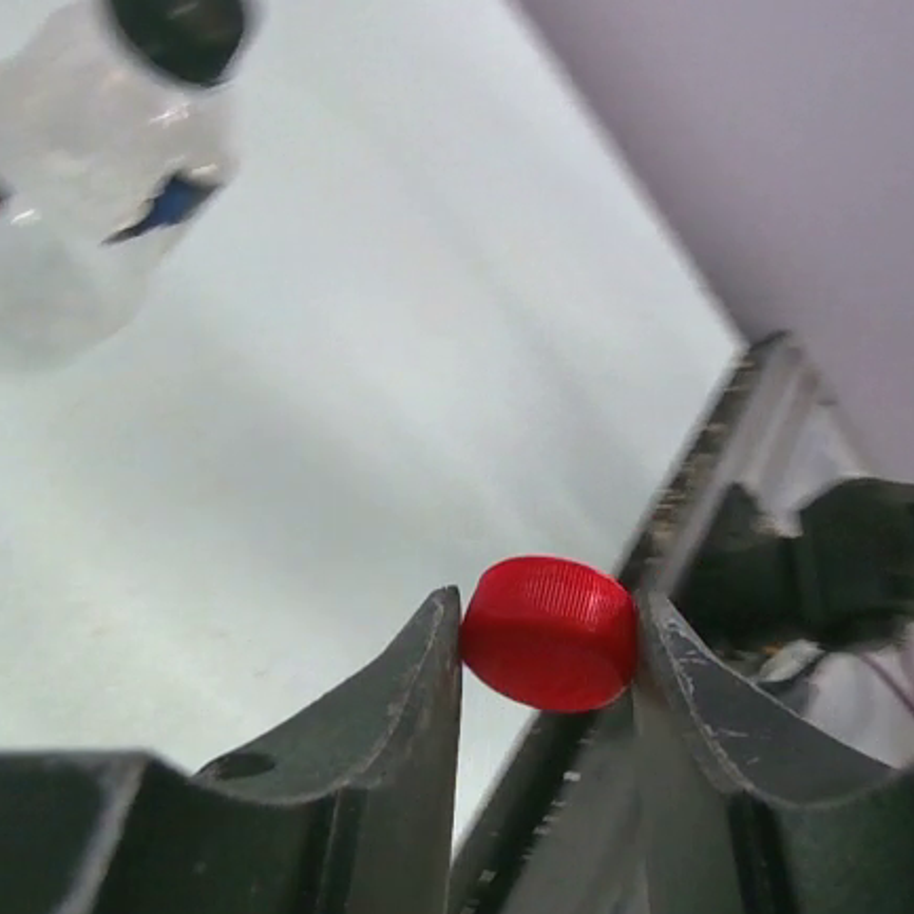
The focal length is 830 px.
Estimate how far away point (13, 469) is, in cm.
27.3
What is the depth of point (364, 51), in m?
0.46
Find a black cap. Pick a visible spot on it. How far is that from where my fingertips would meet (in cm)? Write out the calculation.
Where the fingertips would meet: at (552, 610), depth ≈ 14.9 cm
Black cap: at (191, 41), depth ≈ 19.0 cm
Ahead = object depth − fingertip depth = 19.0 − 14.9 = 4.1 cm
Right of the fingertips ≈ -8.4 cm
Down from the fingertips ≈ -12.7 cm
Total distance = √(ahead² + right² + down²) = √(4.1² + (-8.4)² + (-12.7)²) = 15.8 cm
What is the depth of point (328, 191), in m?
0.41
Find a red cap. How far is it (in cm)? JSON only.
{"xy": [547, 627], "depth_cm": 13.4}
